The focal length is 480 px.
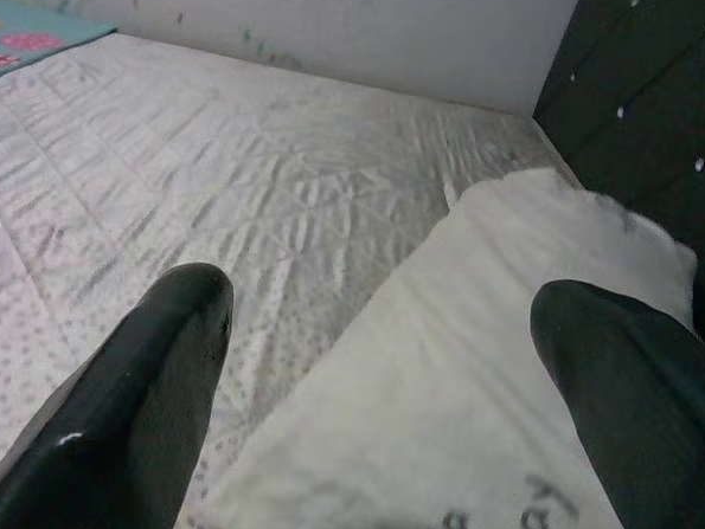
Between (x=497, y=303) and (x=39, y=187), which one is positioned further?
(x=39, y=187)

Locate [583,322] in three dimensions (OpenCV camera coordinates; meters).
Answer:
(0.042, 0.010, 0.086)

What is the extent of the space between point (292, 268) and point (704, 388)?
59.7 centimetres

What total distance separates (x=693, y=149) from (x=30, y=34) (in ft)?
4.622

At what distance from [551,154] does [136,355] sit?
1.257 metres

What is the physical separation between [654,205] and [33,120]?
1.084 metres

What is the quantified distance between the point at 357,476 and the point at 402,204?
1.907 feet

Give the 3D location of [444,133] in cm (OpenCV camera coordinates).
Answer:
(22.7, -31.9, 116.7)

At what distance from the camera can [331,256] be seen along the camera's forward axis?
0.684 meters

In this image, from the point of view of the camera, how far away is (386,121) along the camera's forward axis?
115.6 centimetres

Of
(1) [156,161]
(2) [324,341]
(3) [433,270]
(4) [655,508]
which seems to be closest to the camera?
(4) [655,508]

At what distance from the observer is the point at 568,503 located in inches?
11.57

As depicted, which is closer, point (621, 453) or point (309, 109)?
point (621, 453)

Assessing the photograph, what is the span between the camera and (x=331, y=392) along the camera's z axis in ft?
1.194

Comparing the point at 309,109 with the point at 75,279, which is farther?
the point at 309,109

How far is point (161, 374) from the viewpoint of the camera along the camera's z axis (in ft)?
0.220

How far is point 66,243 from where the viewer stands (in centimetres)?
60.4

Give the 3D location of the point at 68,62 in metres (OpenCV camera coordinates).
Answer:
(-0.633, -0.452, 1.084)

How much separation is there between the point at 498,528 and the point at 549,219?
1.168 feet

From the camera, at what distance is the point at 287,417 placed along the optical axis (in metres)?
0.364

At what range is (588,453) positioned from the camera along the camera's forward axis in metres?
0.083

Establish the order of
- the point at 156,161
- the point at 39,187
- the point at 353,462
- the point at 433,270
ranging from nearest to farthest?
the point at 353,462
the point at 433,270
the point at 39,187
the point at 156,161

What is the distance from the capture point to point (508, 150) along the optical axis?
114.7 centimetres
